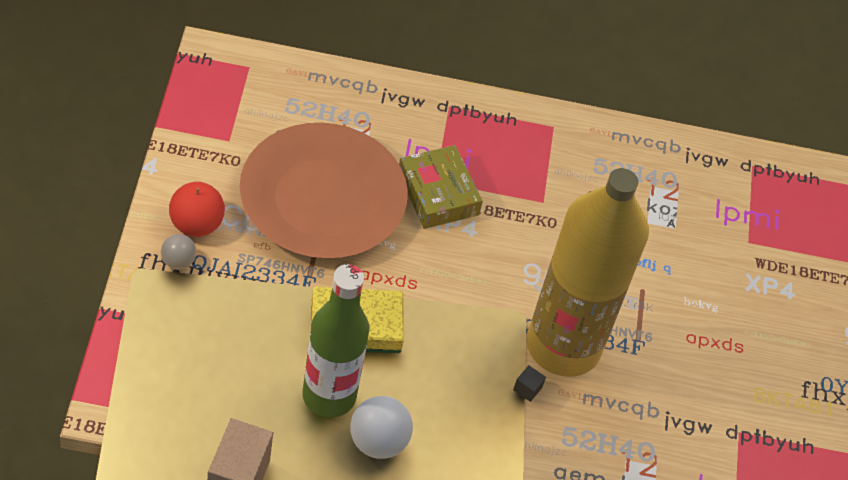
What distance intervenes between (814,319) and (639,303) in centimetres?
20.9

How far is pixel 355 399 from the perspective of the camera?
1.94 metres

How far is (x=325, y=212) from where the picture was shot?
2090 mm

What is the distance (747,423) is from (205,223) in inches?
25.55

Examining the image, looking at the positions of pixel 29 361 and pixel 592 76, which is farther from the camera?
pixel 592 76

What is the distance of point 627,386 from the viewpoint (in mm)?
2010

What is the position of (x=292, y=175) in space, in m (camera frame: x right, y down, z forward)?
(-0.156, -0.076, 2.115)

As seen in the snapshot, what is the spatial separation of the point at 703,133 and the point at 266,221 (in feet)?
1.88

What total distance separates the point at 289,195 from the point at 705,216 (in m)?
0.50

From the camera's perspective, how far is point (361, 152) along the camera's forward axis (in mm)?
2135

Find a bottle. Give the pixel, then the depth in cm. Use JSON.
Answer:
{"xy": [588, 277], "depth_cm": 184.8}

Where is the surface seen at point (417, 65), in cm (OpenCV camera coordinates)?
(-1.2, -31.0, 316.8)

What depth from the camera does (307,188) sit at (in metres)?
2.11

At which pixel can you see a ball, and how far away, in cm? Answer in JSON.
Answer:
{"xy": [381, 427], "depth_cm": 186.7}

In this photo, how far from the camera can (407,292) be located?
6.710 feet

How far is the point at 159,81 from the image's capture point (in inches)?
121.03

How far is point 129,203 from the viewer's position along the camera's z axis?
9.582ft

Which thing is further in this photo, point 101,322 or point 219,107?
point 219,107

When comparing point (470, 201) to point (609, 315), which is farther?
point (470, 201)
